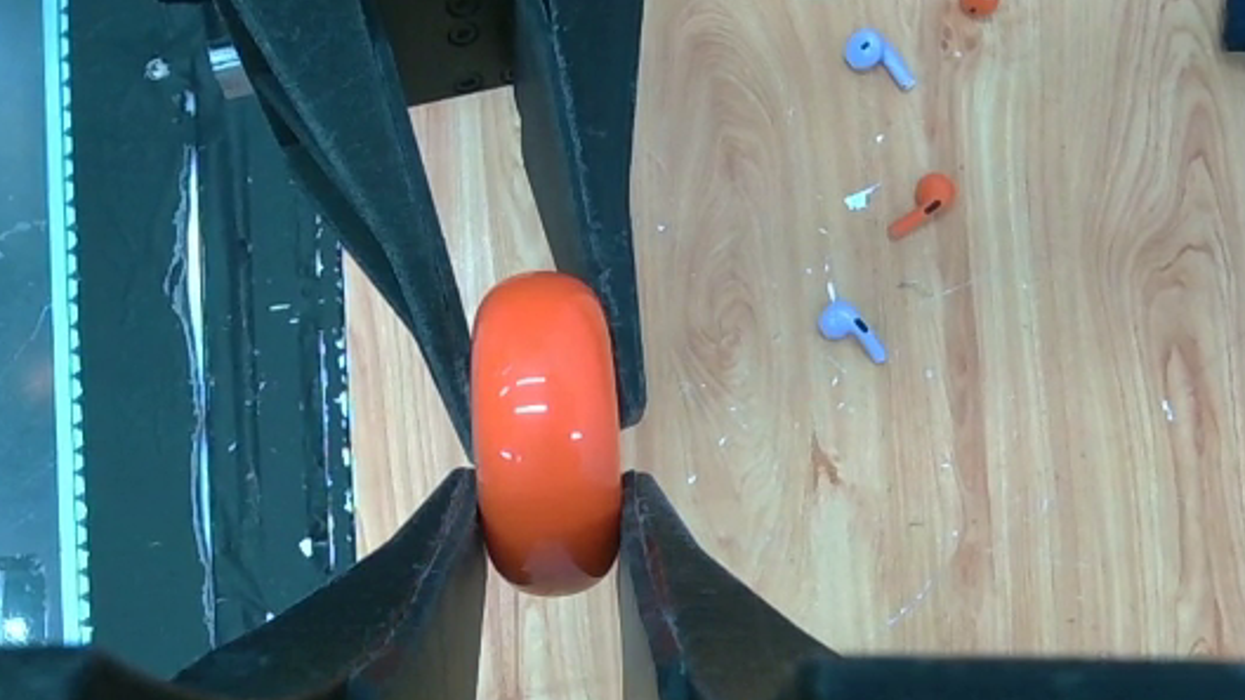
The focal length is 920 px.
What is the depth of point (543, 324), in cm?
12.7
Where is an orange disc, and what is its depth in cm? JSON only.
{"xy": [541, 357], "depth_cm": 12.4}
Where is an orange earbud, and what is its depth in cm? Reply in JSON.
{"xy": [934, 192], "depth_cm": 38.8}
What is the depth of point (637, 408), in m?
0.163
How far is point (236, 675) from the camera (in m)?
0.070
